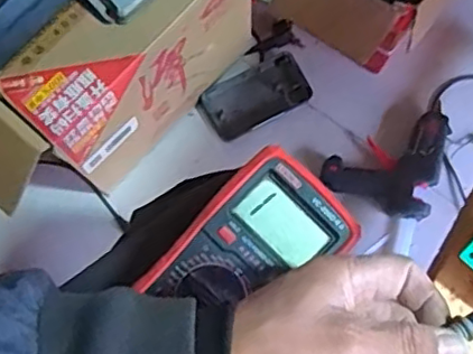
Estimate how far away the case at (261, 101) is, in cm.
97.9
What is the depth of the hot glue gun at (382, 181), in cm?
94.2
